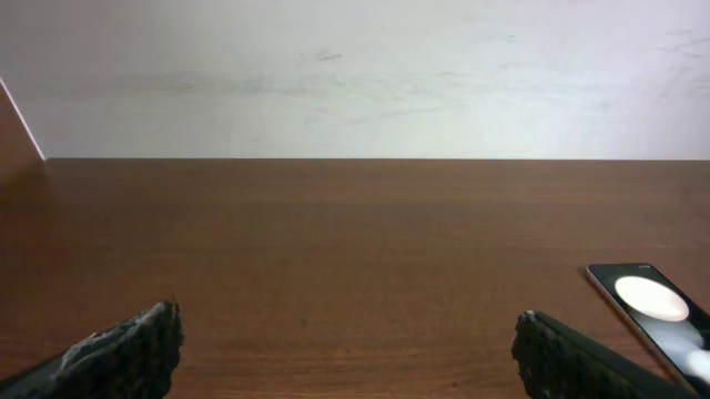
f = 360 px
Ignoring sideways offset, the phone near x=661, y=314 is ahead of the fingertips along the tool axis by 174mm.
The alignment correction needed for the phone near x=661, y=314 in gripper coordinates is 276mm right and 162mm down.
